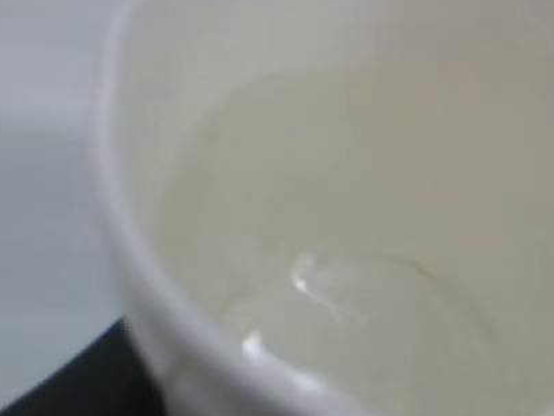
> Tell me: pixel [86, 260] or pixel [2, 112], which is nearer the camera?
Pixel [86, 260]
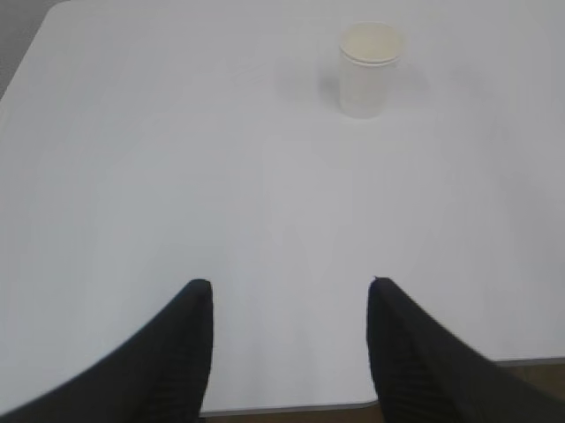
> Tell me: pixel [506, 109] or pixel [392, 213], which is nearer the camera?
Pixel [392, 213]
